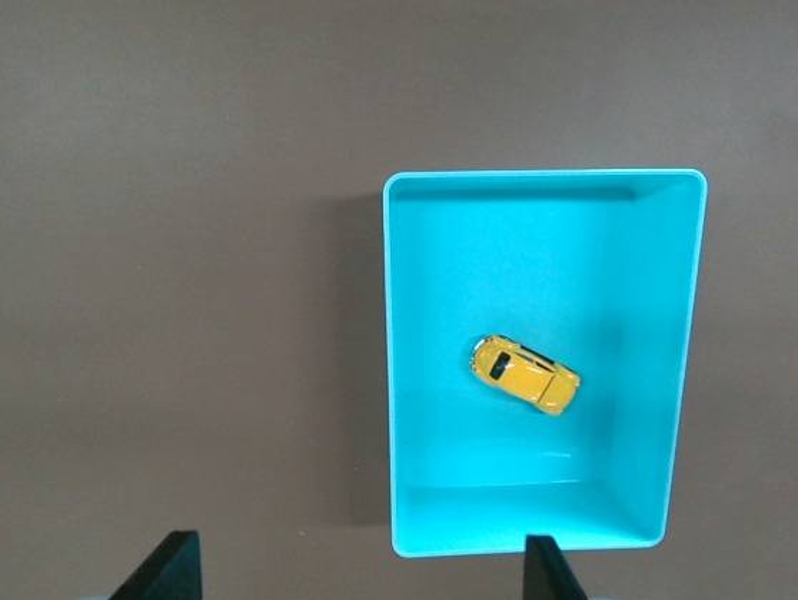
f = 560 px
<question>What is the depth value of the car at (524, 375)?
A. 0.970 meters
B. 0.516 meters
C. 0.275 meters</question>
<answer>B. 0.516 meters</answer>
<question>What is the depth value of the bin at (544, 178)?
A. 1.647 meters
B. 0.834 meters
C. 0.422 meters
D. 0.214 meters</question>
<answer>C. 0.422 meters</answer>
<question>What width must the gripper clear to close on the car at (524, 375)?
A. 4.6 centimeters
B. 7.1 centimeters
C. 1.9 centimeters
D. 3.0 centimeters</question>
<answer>A. 4.6 centimeters</answer>
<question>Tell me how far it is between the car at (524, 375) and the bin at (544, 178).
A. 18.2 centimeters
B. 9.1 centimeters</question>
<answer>A. 18.2 centimeters</answer>
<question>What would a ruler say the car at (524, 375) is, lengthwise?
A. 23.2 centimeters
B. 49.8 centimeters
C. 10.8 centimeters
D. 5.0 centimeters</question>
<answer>C. 10.8 centimeters</answer>
